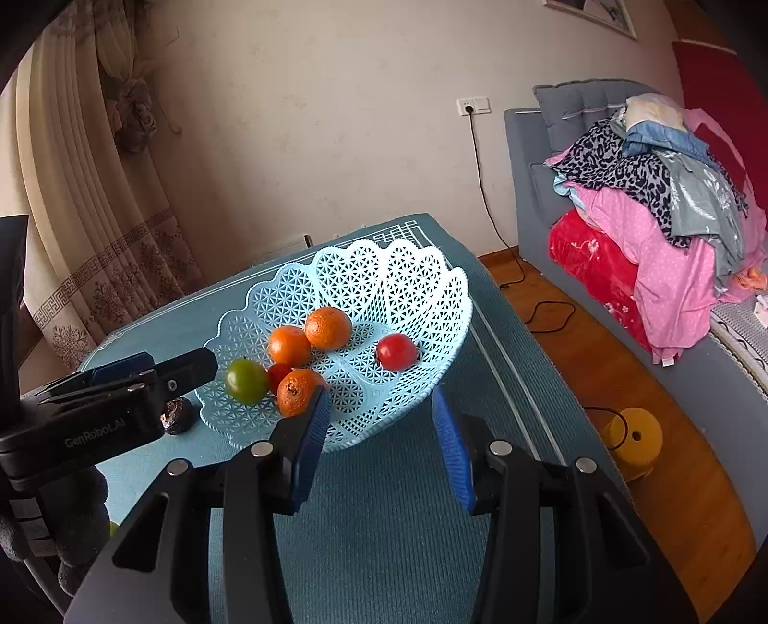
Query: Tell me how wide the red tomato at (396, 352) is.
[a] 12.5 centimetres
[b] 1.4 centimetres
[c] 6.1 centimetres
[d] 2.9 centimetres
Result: [d]
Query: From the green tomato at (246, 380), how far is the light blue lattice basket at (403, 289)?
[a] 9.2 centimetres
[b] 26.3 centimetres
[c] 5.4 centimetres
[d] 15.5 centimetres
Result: [d]
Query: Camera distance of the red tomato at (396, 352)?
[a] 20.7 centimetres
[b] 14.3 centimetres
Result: [a]
